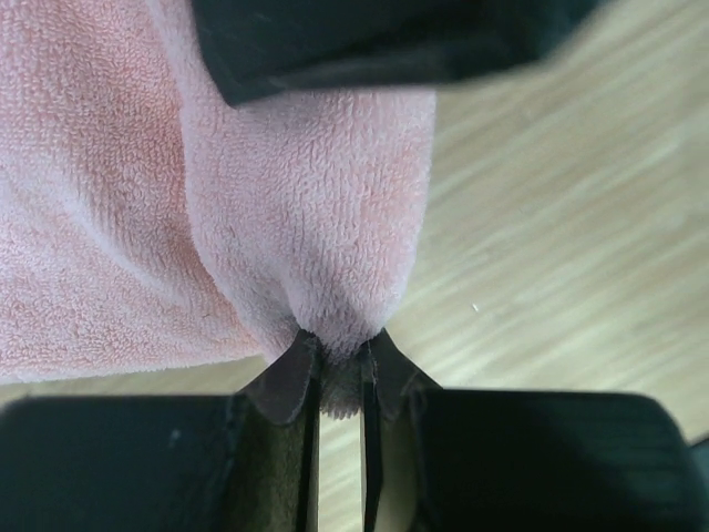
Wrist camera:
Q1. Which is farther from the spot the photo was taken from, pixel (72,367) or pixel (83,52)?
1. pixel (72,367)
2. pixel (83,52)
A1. 1.

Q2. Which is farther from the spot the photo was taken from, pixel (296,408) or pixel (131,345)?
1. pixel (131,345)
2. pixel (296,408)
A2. 1.

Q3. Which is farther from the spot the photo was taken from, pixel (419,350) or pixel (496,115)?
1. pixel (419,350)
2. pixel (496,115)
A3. 1.

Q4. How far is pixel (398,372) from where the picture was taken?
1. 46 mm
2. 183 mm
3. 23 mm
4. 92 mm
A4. 4.

